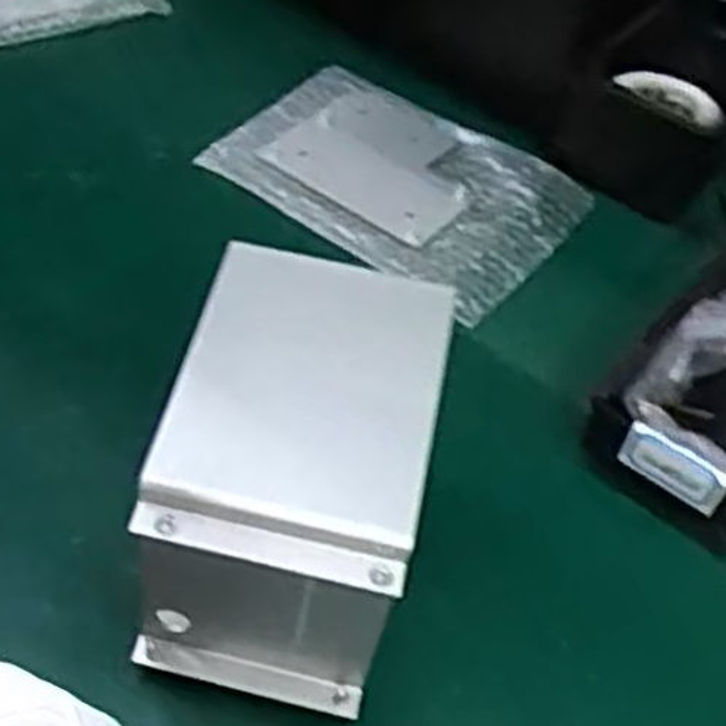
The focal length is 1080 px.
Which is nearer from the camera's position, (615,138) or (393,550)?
(393,550)

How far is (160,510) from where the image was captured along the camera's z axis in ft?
1.313

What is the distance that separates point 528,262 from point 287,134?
18.7 cm

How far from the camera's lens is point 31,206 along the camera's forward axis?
69.0cm

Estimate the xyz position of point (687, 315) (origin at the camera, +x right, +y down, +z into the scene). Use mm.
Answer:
(162, -22, 581)

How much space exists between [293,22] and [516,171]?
8.22 inches

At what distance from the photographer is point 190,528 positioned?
1.309 feet

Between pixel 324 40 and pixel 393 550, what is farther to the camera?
pixel 324 40

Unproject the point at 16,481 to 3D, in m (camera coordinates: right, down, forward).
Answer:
(-0.179, 0.061, 0.540)

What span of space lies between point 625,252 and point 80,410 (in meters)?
0.371

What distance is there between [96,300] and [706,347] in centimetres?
33.8

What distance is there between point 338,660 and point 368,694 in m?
0.021

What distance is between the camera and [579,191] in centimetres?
77.2

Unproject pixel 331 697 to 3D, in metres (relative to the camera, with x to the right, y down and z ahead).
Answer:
(-0.013, 0.149, 0.469)

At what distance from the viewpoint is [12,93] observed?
766 millimetres

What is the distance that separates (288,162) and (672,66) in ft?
0.916

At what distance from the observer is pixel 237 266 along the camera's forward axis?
0.483m

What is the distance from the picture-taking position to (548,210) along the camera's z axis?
0.745 metres

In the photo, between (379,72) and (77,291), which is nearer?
(77,291)

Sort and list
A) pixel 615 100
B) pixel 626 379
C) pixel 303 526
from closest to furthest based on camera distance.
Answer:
pixel 303 526 → pixel 626 379 → pixel 615 100

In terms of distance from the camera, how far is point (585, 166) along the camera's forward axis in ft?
2.588

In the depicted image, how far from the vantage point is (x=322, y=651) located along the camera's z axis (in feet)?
1.549

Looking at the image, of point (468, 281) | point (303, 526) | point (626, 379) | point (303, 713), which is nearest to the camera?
point (303, 526)
